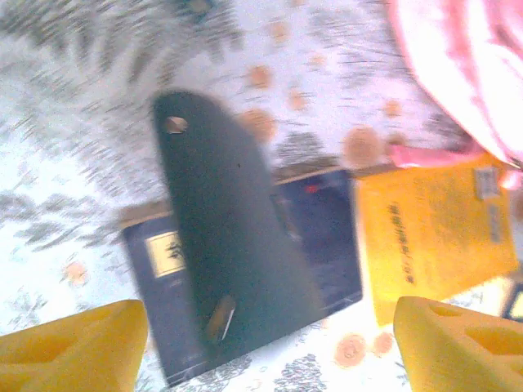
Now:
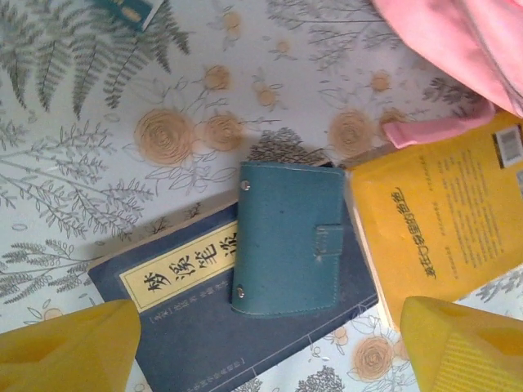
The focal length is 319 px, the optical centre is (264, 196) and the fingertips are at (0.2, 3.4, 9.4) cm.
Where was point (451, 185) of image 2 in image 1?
[437, 208]
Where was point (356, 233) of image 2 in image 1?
[354, 236]
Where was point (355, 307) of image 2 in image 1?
[343, 301]
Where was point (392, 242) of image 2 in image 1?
[384, 249]
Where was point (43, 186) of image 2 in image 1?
[88, 146]
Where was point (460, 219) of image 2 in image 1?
[440, 238]
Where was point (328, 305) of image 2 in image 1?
[320, 295]
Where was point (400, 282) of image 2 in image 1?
[385, 284]
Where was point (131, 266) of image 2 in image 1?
[156, 233]
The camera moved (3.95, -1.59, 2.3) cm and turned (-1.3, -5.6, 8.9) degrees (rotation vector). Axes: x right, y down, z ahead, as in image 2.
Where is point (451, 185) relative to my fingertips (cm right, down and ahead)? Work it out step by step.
In image 1: (437, 208)
Lens distortion: small
With the camera's turn undone = (437, 208) rotated by (1.3, 5.6, -8.9) degrees = (479, 170)
Shift in x = 479 − 451 = 28 px
Pixels from centre = 479 − 264 = 215 px
Depth = (focal length × move right − pixels from centre × move ahead) ÷ shift = (319 × 3.95 − 215 × 2.3) ÷ 28 = (1260.05 − 494.5) ÷ 28 = 765.55 ÷ 28 = 27.3 cm
Right of the camera = (x − centre x) × depth ÷ focal length = (451 − 264) × 27.3 ÷ 319 = 16.0 cm
Down from the camera = (y − centre y) × depth ÷ focal length = (185 − 196) × 27.3 ÷ 319 = -0.9 cm
Offset = (right, down, depth) − fingertips = (16.0, -0.9, 27.3) − (0.2, 3.4, 9.4) = (15.8, -4.3, 17.9) cm
Between the fingers? no
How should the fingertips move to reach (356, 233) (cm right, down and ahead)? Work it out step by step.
In image 1: (354, 236)
Lens distortion: small
With the camera's turn undone = (354, 236) rotated by (1.3, 5.6, -8.9) degrees = (393, 213)
Shift in x = 393 − 356 = 37 px
Pixels from centre = 393 − 264 = 129 px
Depth = (focal length × move right − pixels from centre × move ahead) ÷ shift = (319 × 3.95 − 129 × 2.3) ÷ 37 = (1260.05 − 296.7) ÷ 37 = 963.35 ÷ 37 = 26.0 cm
Right of the camera = (x − centre x) × depth ÷ focal length = (356 − 264) × 26.0 ÷ 319 = 7.5 cm
Down from the camera = (y − centre y) × depth ÷ focal length = (233 − 196) × 26.0 ÷ 319 = 3.0 cm
Offset = (right, down, depth) − fingertips = (7.5, 3.0, 26.0) − (0.2, 3.4, 9.4) = (7.3, -0.4, 16.6) cm
Between the fingers? no
